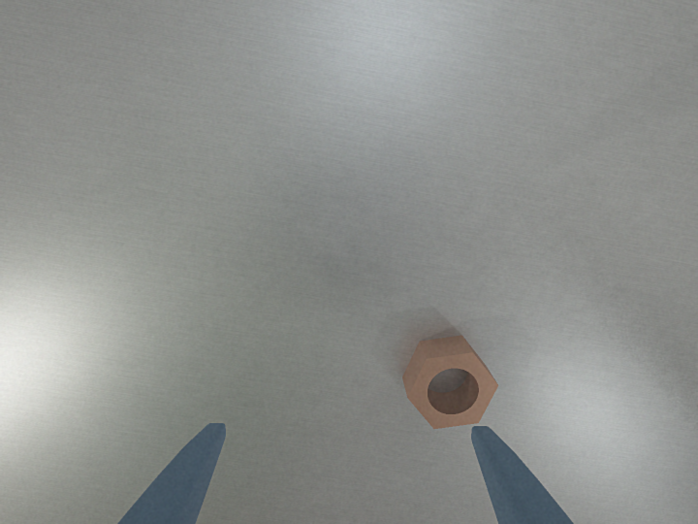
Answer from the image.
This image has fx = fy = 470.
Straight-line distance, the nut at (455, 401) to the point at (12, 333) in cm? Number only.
22.7

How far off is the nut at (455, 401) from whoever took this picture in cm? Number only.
24.3

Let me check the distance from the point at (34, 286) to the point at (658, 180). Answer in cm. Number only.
30.6

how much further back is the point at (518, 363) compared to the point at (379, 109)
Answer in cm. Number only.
3.4

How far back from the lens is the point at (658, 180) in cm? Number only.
22.5

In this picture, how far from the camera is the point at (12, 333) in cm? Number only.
23.9

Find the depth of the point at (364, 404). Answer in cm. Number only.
25.3

